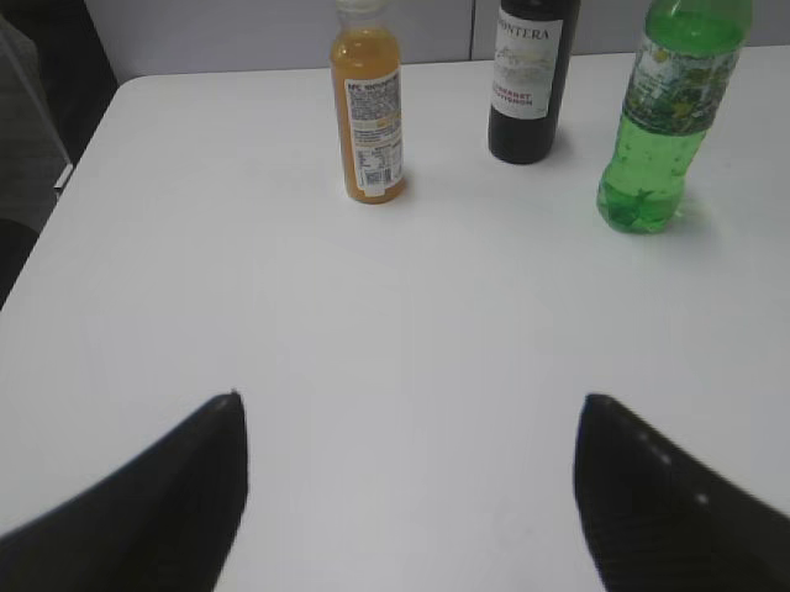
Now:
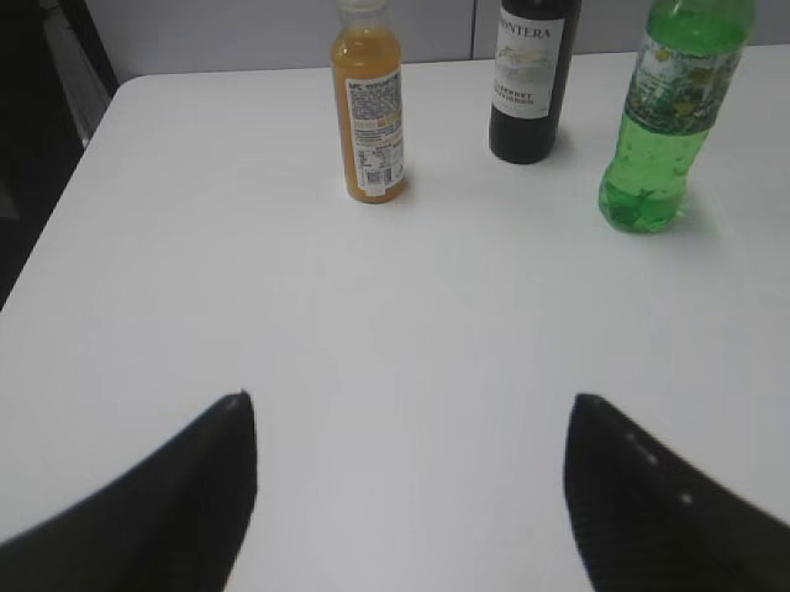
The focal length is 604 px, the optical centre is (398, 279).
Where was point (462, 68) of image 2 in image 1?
[461, 69]
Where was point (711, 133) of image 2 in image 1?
[709, 134]
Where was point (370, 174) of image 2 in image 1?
[370, 174]
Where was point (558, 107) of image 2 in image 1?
[557, 108]
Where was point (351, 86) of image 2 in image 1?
[350, 87]
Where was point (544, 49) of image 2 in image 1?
[543, 50]
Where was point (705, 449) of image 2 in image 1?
[703, 448]
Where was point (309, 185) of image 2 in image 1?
[308, 185]
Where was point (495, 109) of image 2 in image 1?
[494, 109]
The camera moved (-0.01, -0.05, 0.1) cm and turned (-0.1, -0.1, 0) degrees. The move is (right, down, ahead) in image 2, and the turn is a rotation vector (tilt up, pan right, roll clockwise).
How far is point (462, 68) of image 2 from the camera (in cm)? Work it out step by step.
Same point in image 1: (461, 69)
Lens distortion: small
Corrected for the turn = (461, 69) rotated by (0.1, 0.1, 0) degrees = (462, 68)
Disparity in x = 462 - 462 = 0 px, too small to triangulate
Estimated depth ≈ 70.0 cm
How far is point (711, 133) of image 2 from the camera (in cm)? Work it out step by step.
Same point in image 1: (709, 134)
Lens distortion: small
Corrected for the turn = (709, 134) rotated by (0.1, 0.1, 0) degrees = (710, 133)
Disparity in x = 710 - 711 = -1 px, too small to triangulate
Estimated depth ≈ 60.6 cm
